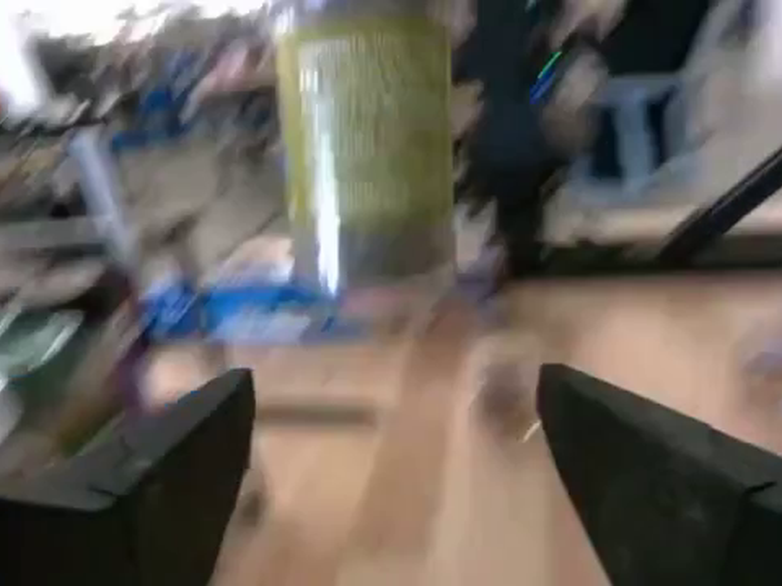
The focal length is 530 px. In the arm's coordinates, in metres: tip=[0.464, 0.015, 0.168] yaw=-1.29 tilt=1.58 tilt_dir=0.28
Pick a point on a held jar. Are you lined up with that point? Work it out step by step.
Held jar: pixel (367, 147)
Where the gripper would land if it went straight down: below the picture
Error right in the picture ≈ 0.001 m
Error up in the picture ≈ 0.022 m
Picture right, in the arm's axes = (cos(yaw), sin(yaw)) = (cos(-1.29), sin(-1.29)) = (0.277, -0.961)
Picture up, in the arm's axes = (-sin(yaw), cos(yaw)) = (0.961, 0.277)
Move = error right × picture right + error up × picture up = 0.001 × (0.277, -0.961) + 0.022 × (0.961, 0.277) = (0.021, 0.005) m
Goal = tip + move = (0.464, 0.015) + (0.021, 0.005) = (0.485, 0.020) m
Distance to move = √(0.021² + 0.005²) = 0.022 m
Lined up (within 0.02 m)? 0.022 ≥ 0.02, so no
